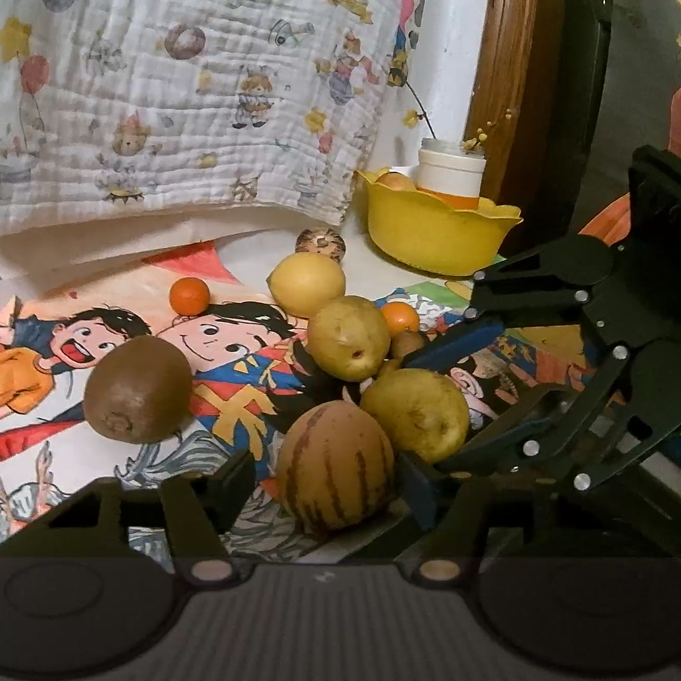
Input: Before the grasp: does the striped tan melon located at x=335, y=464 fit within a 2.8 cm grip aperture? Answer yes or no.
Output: No.
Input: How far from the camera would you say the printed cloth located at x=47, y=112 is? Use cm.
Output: About 15.4 cm.
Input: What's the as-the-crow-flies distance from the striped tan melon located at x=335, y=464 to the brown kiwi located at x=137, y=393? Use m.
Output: About 0.097 m.
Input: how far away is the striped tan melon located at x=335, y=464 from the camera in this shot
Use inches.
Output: About 5.6 in.
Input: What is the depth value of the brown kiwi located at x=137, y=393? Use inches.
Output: About 6.5 in.
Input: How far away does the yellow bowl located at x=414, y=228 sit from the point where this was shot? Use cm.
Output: About 40.7 cm.
